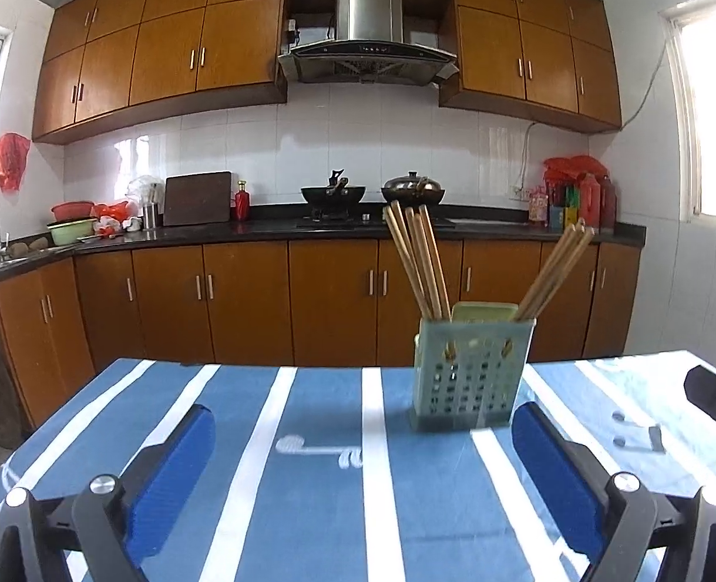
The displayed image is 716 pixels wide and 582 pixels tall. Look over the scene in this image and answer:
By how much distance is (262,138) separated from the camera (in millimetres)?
1887

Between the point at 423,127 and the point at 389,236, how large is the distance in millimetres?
877

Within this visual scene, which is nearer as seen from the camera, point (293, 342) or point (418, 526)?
point (418, 526)

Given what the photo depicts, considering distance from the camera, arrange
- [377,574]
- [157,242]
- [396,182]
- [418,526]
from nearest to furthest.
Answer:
[377,574]
[418,526]
[157,242]
[396,182]

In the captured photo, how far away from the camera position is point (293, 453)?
0.363 metres

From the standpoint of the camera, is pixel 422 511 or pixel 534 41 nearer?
pixel 422 511

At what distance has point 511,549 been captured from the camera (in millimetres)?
225

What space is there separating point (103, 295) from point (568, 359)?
245.6 cm

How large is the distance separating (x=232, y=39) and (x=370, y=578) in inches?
78.58

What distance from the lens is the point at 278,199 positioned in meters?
1.975

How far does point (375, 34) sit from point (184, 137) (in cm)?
122.8

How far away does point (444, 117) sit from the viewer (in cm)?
192.2

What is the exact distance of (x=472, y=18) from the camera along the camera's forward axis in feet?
4.723

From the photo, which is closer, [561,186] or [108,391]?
[108,391]

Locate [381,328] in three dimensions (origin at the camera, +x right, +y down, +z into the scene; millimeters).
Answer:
(105, 167, 1606)

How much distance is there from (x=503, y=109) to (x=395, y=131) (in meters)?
0.664

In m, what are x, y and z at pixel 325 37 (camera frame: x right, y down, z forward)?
(-0.200, -1.497, 1.745)

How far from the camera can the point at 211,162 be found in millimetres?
1895

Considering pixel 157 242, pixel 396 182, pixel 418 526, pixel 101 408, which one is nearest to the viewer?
pixel 418 526

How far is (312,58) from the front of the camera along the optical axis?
1.439 m

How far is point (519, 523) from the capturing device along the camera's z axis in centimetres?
25.2

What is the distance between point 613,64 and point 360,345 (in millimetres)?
2333

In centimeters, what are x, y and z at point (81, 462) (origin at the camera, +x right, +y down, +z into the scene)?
(-32.3, 19.2, 29.0)
